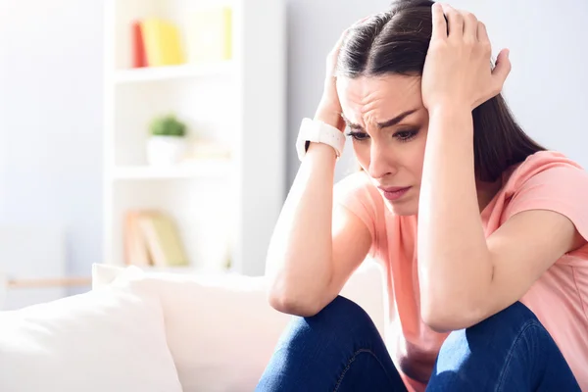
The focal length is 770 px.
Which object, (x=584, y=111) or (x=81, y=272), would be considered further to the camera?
(x=81, y=272)

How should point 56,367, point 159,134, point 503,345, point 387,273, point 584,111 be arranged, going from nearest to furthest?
point 503,345
point 56,367
point 387,273
point 584,111
point 159,134

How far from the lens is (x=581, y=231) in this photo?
1265mm

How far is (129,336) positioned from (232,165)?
1.53 m

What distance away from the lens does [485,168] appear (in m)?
1.47

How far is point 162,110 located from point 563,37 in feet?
5.96

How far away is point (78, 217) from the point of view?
3.97 metres

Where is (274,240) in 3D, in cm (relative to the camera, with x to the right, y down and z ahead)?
(-4, 9, 152)

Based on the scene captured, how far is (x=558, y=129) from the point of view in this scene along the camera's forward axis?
99.0 inches

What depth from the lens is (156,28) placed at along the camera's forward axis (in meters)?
3.29

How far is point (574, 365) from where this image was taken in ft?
4.39

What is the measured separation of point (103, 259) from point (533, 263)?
3.05 metres

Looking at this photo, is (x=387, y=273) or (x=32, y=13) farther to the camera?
(x=32, y=13)

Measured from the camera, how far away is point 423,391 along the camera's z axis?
156cm

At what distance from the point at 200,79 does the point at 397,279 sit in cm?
206

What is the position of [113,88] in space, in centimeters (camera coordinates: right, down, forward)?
(-78, -47, 333)

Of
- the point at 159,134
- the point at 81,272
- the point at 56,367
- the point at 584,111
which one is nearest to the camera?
the point at 56,367

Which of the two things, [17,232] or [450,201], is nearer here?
[450,201]

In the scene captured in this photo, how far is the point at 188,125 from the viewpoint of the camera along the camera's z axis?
11.4 feet

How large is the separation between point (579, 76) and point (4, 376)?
77.2 inches

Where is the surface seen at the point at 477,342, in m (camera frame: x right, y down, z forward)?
(0.28, 0.22, 1.16)

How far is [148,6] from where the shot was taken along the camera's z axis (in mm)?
3465

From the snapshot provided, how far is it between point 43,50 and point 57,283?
1324 millimetres
